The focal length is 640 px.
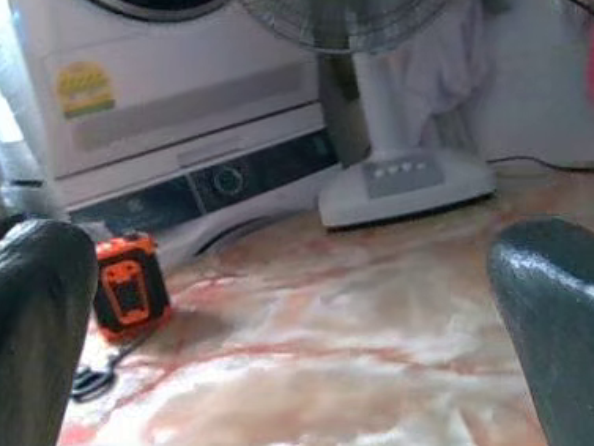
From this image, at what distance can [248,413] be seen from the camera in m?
0.440

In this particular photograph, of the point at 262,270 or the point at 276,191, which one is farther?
the point at 276,191

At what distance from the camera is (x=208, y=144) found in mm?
1124

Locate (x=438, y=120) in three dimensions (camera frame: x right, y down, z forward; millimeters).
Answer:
(241, -175, 1096)

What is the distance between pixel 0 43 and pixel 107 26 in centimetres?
19.1

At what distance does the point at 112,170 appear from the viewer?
103.8cm

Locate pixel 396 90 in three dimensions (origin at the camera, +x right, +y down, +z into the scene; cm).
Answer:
(14.1, -19.0, 91.5)

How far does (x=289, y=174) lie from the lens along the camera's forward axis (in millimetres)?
1183

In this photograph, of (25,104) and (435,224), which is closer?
(435,224)

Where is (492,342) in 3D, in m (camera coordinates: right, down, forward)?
(0.137, 0.085, 0.456)

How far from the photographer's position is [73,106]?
0.981 m

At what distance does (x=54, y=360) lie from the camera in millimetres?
82

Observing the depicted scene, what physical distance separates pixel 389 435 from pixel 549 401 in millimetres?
307

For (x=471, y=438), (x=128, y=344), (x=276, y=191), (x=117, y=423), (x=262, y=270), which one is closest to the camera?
(x=471, y=438)

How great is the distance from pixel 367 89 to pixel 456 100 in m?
0.236

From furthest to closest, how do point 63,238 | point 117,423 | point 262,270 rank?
point 262,270, point 117,423, point 63,238

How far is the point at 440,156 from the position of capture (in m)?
0.860

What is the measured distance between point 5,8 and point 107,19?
0.153m

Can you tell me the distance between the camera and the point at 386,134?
92.2 cm

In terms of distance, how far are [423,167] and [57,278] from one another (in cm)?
78.0

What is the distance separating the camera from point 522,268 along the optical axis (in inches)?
3.65

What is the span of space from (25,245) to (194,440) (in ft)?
1.203

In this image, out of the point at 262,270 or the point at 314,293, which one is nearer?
the point at 314,293
